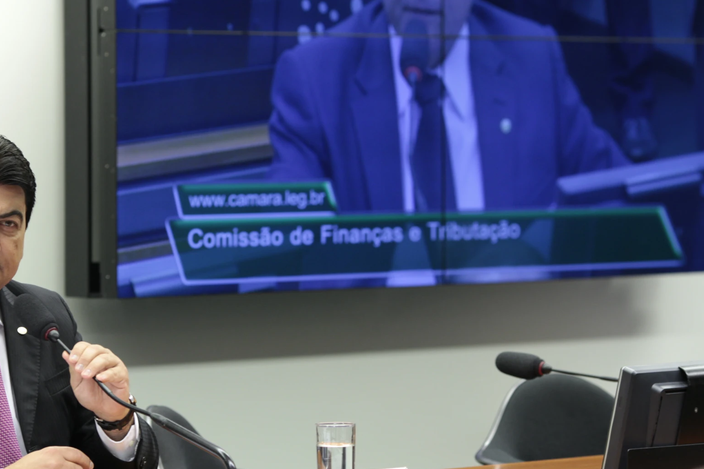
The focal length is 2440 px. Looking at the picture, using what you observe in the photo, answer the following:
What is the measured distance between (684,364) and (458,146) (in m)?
4.00

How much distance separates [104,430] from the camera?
17.2ft

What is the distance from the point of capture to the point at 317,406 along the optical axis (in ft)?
30.4

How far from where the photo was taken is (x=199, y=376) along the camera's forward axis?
887 centimetres

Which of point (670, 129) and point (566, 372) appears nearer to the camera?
point (566, 372)

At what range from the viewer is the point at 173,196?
8.09 meters

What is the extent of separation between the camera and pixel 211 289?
26.8ft

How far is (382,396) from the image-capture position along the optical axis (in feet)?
31.1

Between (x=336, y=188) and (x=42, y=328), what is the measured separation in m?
3.88

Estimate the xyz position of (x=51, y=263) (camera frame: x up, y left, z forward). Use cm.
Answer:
(-10, 104, 841)

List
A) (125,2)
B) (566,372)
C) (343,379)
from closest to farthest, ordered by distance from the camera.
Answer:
(566,372) → (125,2) → (343,379)

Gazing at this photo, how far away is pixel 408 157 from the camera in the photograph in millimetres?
8816

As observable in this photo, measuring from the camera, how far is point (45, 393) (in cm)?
528

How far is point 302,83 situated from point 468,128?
80 centimetres

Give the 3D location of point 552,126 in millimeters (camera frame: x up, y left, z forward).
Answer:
(410, -761, 9241)

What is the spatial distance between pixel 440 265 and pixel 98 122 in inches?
59.7

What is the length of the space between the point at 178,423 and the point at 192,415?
79.3 inches

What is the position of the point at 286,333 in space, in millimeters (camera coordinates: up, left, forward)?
(-372, 246, 9190)

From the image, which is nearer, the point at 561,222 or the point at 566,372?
the point at 566,372

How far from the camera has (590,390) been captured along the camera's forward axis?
26.0ft

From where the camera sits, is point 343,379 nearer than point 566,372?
No

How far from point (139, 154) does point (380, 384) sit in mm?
1891

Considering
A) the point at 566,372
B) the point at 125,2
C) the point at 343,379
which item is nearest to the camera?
the point at 566,372
